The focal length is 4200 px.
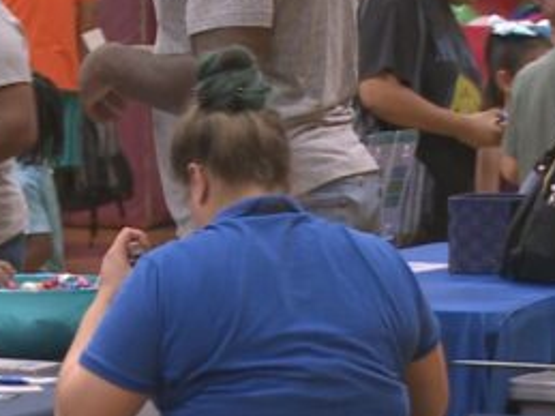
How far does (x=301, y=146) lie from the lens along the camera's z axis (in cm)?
588

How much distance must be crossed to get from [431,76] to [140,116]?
26.1 ft

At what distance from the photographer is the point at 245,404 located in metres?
4.96

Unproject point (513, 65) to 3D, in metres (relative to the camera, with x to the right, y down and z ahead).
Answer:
(0.63, -0.38, 11.30)

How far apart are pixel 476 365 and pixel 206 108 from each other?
1.19 m

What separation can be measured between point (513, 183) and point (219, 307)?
4646 millimetres

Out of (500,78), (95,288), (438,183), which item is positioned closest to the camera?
(95,288)

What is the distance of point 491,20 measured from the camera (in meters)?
12.6

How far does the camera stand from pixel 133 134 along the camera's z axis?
1723 cm

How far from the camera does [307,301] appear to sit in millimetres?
5019

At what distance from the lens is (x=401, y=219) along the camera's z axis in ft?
29.6

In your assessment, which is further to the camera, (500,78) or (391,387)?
(500,78)

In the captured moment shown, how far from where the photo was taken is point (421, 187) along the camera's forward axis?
9.23 meters

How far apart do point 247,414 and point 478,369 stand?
150cm

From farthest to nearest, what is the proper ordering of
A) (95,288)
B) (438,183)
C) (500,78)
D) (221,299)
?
(500,78), (438,183), (95,288), (221,299)

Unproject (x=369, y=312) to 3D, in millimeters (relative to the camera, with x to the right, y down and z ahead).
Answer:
(111, 126, 5093)

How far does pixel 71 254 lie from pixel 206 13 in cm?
1043

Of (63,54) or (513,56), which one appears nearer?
(513,56)

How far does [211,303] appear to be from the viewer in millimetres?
4948

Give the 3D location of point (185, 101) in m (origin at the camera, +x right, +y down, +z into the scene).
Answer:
(-0.13, -0.15, 5.77)

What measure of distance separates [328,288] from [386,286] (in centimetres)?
14

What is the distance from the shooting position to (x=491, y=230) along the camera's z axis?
7.27m

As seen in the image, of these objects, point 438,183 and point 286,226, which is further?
point 438,183
